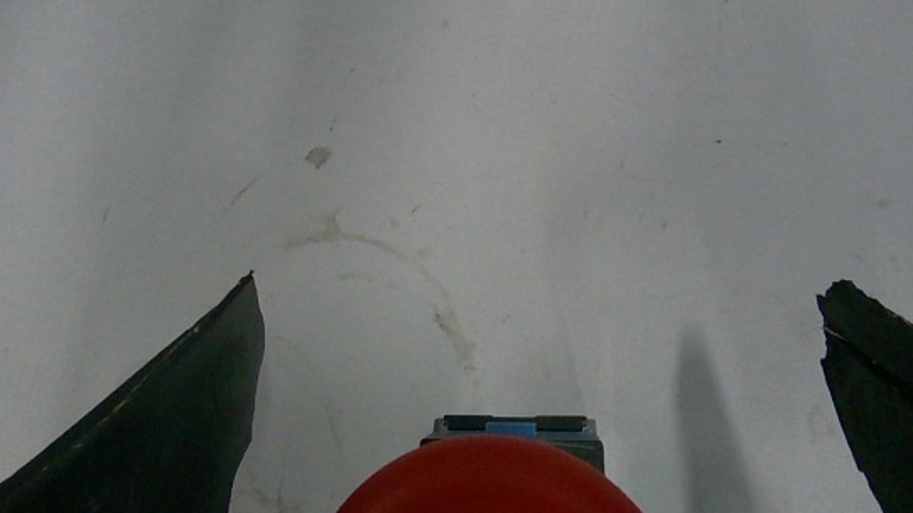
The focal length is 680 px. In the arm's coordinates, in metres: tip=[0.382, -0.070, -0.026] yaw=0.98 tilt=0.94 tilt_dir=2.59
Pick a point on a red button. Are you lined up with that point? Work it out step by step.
Red button: pixel (493, 507)
Where the gripper would land if it went straight down: (536, 357)
Offset right in the picture ≈ -0.005 m
Offset up in the picture ≈ -0.023 m
Picture right, in the arm's axes = (cos(yaw), sin(yaw)) = (cos(0.98), sin(0.98)) = (0.557, 0.830)
Picture up, in the arm's axes = (-sin(yaw), cos(yaw)) = (-0.830, 0.557)
Move = offset right × picture right + offset up × picture up = -0.005 × (0.557, 0.830) + (-0.023) × (-0.830, 0.557) = (0.016, -0.017) m
New position = tip + move = (0.382, -0.070) + (0.016, -0.017) = (0.398, -0.087) m
Length of the move = √(0.016² + (-0.017)²) = 0.023 m
Lined up (within 0.02 m)? 0.023 ≥ 0.02, so no
